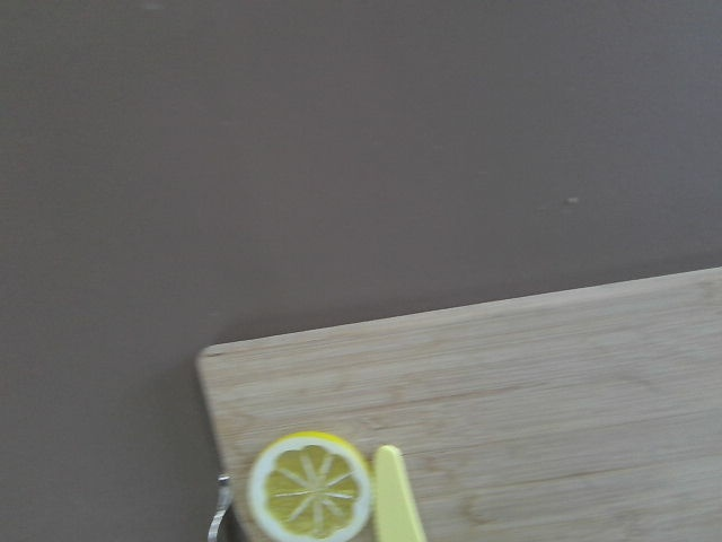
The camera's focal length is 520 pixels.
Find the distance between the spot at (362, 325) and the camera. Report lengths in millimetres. 236 mm
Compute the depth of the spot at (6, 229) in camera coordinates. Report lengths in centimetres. 25.3 cm
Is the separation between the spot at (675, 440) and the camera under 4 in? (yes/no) No
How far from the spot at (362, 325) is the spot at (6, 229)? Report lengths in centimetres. 17.9 cm
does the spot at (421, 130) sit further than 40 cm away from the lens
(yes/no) No
